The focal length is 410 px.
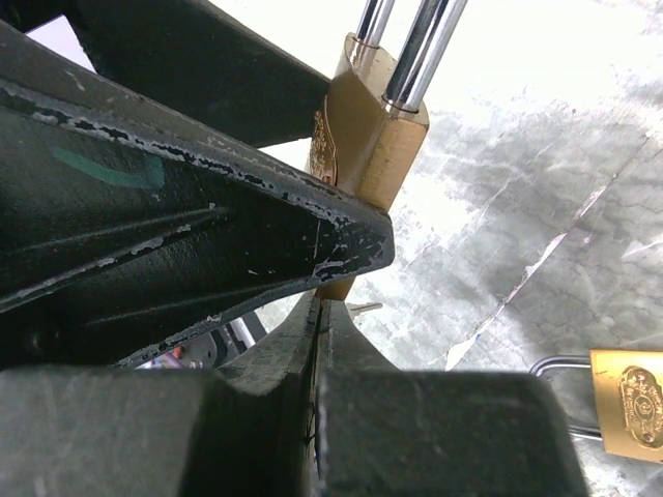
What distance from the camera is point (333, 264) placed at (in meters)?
0.087

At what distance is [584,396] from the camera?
0.515ft

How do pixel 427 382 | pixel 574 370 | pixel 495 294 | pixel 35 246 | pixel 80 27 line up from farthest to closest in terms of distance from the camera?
pixel 495 294
pixel 574 370
pixel 80 27
pixel 35 246
pixel 427 382

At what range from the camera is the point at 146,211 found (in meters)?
0.072

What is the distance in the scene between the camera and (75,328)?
85mm

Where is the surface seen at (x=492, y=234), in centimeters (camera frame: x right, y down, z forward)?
(7.0, -0.5, 18.6)

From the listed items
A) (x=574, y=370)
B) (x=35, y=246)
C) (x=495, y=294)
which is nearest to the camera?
(x=35, y=246)

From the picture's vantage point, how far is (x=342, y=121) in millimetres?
98

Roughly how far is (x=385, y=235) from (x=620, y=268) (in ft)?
0.375

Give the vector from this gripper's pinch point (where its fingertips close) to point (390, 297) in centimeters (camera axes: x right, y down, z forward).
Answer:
(3.4, 1.0, 8.0)

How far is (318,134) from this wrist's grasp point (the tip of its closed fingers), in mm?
60

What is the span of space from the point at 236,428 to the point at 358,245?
50 millimetres

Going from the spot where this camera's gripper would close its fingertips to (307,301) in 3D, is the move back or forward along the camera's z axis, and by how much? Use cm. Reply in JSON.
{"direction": "back", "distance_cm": 2.1}

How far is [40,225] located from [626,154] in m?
0.179

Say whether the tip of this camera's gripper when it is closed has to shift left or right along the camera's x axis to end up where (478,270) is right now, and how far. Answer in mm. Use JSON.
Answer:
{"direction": "right", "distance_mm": 71}

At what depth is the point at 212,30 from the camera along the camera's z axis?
0.384 feet

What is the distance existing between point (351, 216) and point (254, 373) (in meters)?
0.035

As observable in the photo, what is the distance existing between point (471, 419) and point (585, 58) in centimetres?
17.8

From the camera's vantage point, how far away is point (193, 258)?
0.081 meters

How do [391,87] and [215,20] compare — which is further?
[215,20]

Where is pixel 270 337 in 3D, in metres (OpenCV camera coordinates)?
(-0.016, 0.022, 0.097)

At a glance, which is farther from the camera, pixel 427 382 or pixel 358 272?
pixel 358 272

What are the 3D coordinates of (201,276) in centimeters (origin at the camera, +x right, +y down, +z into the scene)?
(-2.8, 0.6, 8.4)

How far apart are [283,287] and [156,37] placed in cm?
8.5

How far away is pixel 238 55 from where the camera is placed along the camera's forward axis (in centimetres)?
12.3

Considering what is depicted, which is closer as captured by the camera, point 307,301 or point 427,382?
point 427,382

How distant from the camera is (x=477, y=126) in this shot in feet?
0.630
